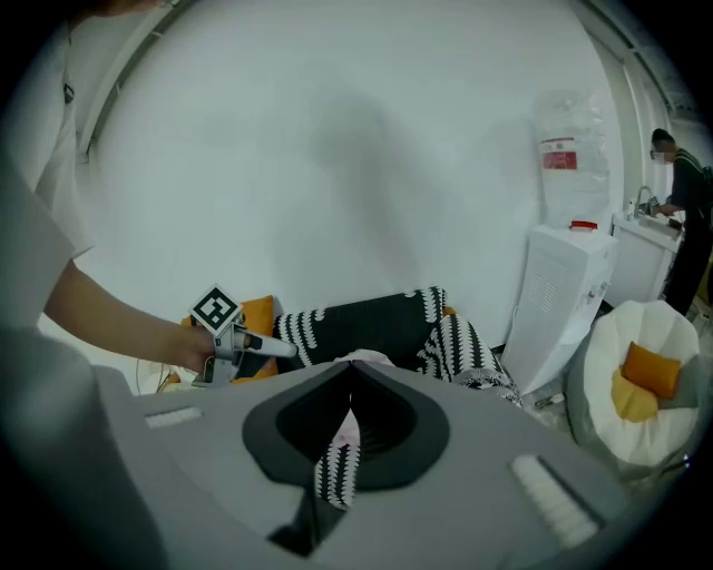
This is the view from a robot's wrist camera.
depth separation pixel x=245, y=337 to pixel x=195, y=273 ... 53.7 cm
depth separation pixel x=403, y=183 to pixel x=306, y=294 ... 24.4 cm
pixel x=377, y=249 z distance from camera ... 66.2 cm
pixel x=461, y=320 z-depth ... 64.8 cm
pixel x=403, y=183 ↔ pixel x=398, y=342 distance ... 67.1 cm
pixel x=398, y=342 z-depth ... 74.4 cm
